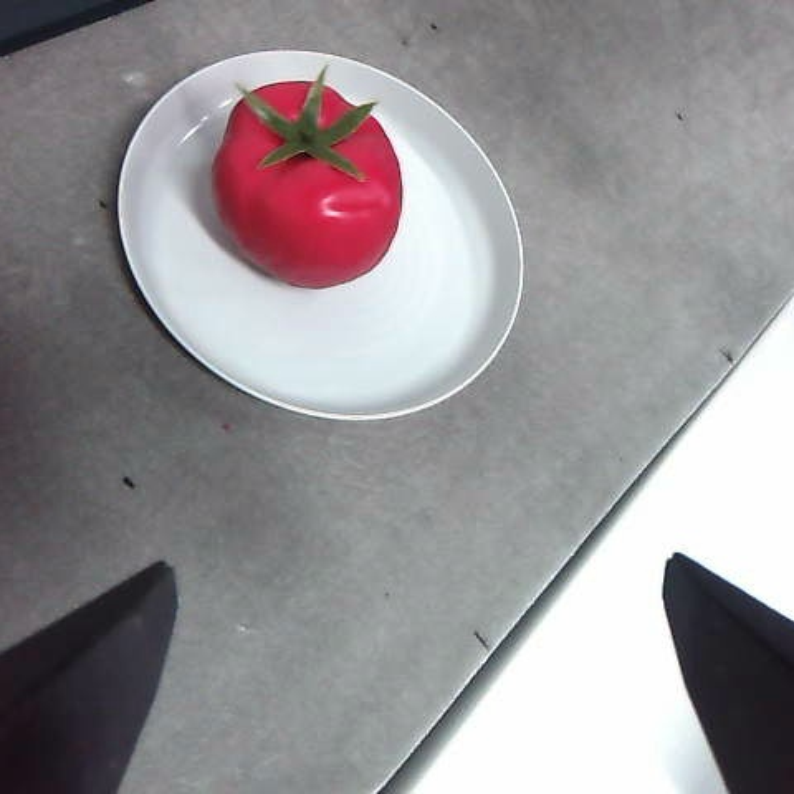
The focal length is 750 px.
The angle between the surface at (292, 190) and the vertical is 61 deg.
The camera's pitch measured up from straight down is 27 deg.
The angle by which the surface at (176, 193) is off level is 13 deg.
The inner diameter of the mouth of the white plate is 17 centimetres.
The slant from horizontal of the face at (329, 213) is 36 deg.
